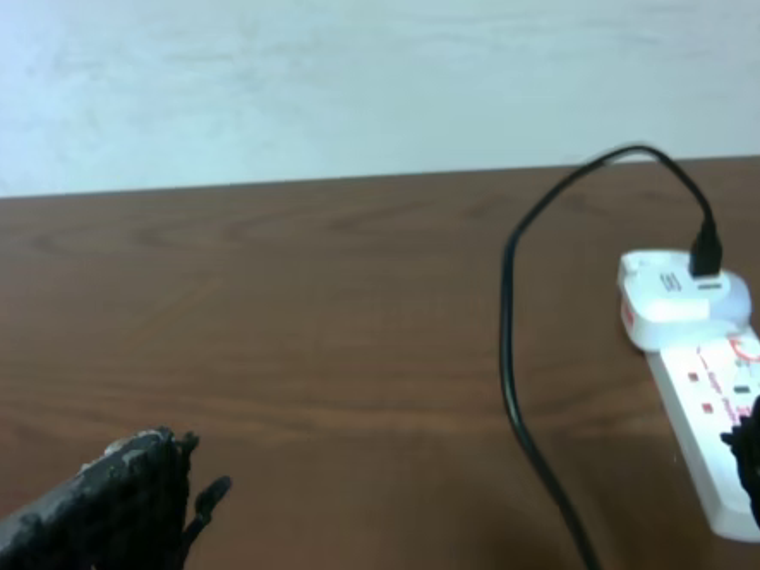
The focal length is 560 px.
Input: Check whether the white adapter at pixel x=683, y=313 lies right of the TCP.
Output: yes
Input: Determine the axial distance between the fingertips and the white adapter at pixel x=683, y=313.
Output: 8.2 in or so.
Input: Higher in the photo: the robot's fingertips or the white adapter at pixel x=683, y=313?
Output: In the photo, the white adapter at pixel x=683, y=313 appears higher than the robot's fingertips.
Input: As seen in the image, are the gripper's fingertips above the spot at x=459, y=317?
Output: No.
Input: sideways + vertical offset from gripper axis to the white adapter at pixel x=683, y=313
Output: Go 5.4 in to the right and 3.5 in down.
